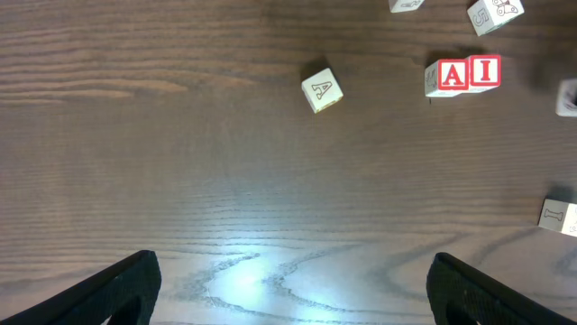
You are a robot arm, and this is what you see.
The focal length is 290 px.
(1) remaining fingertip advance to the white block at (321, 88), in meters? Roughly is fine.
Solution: 0.21 meters
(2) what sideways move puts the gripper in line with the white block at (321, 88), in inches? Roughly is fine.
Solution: right by 1 inch
